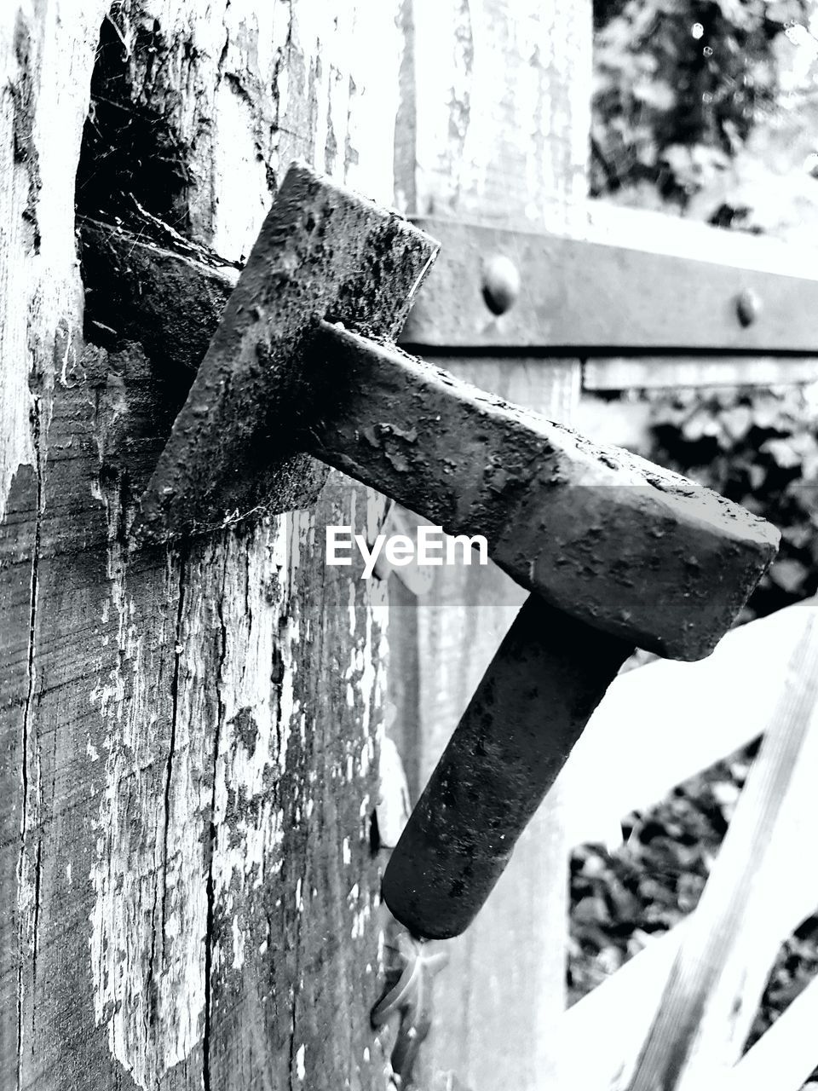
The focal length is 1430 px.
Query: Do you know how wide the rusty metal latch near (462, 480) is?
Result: Approx. 12.0 centimeters
